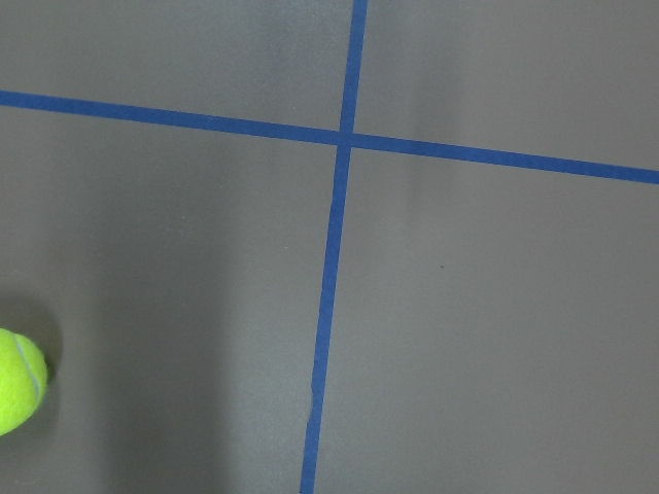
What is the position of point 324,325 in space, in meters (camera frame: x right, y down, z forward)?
(-0.002, 0.057, 0.344)

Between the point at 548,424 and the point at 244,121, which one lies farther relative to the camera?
the point at 548,424

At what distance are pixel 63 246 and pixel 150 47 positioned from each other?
0.15m

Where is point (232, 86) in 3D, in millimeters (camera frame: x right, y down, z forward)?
(-66, -110, 329)

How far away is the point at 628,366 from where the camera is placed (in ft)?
1.19

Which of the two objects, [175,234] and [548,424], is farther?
[548,424]

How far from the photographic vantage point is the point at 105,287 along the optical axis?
0.33m

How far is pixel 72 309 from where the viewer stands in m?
0.33

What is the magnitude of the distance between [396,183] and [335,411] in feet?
0.56

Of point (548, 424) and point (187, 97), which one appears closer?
point (187, 97)

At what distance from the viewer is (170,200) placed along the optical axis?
0.33m

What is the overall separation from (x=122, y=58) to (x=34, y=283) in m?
0.17

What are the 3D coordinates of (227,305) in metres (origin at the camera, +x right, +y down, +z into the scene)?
(-0.072, 0.042, 0.338)

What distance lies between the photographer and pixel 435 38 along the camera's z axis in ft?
1.11

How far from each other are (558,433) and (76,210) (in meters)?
0.39

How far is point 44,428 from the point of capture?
333mm

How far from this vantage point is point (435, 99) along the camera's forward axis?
1.116ft

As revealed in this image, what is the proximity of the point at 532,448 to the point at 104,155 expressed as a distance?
37.7 cm

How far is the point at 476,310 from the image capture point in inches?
13.88

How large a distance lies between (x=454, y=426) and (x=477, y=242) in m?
0.14

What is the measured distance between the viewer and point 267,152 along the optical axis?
0.33 m
